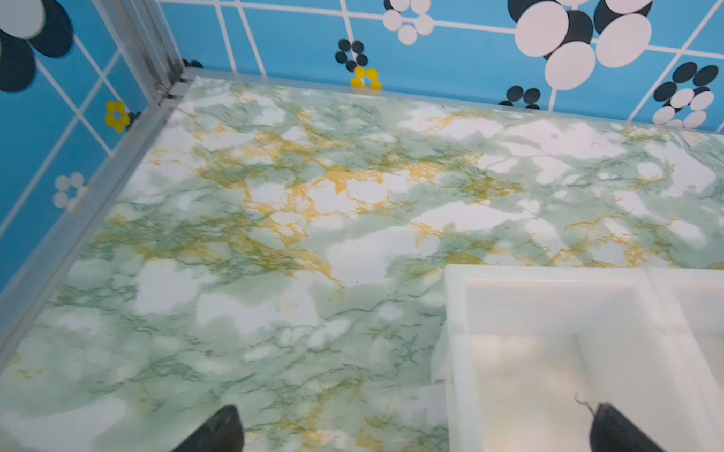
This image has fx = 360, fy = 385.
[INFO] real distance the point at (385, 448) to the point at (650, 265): 26 centimetres.
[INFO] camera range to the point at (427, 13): 37 centimetres.
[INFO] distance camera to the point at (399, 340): 26 centimetres.
